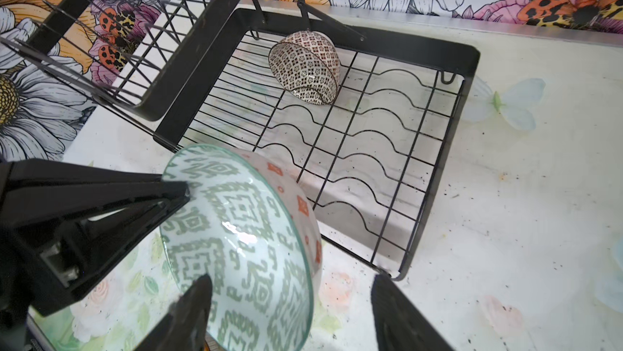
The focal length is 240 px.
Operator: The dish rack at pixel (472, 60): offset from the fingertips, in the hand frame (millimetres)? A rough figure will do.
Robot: right by 233 millimeters, then up by 47 millimeters, then forward by 257 millimeters
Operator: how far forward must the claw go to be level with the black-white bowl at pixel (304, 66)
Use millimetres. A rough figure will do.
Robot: 300 millimeters
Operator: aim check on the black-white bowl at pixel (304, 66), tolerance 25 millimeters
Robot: no
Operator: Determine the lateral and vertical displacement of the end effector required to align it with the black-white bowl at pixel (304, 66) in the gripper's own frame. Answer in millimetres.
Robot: right by 23 millimeters, then up by 32 millimeters
